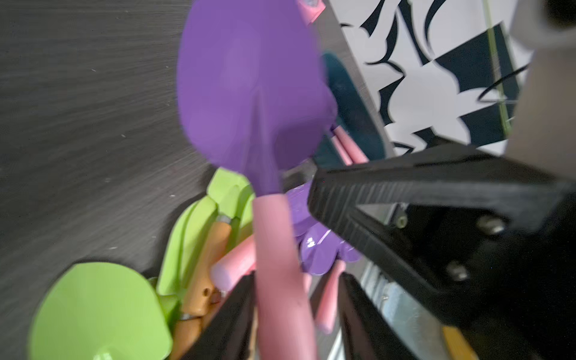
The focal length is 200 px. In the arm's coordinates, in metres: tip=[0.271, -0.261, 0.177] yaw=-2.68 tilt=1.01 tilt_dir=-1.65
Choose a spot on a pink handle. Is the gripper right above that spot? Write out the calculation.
Pink handle: pixel (286, 339)
Spot straight below the gripper: (213, 270)
Offset right in the picture ≈ -0.012 m (measured in the arm's xy plane; from this camera angle, the point appears right of the landing spot)
Offset up in the picture ≈ -0.014 m
Picture right, in the arm's axes = (cos(yaw), sin(yaw)) = (cos(-2.68), sin(-2.68)) = (-0.895, -0.445)
Picture up, in the arm's axes = (-sin(yaw), cos(yaw)) = (0.445, -0.895)
Move = offset right × picture right + offset up × picture up = -0.012 × (-0.895, -0.445) + (-0.014) × (0.445, -0.895) = (0.005, 0.018) m
Goal = tip + move = (0.271, -0.261) + (0.005, 0.018) = (0.276, -0.243) m
Distance to move = √(0.005² + 0.018²) = 0.019 m
Lined up (within 0.02 m)? 0.019 < 0.02, so yes
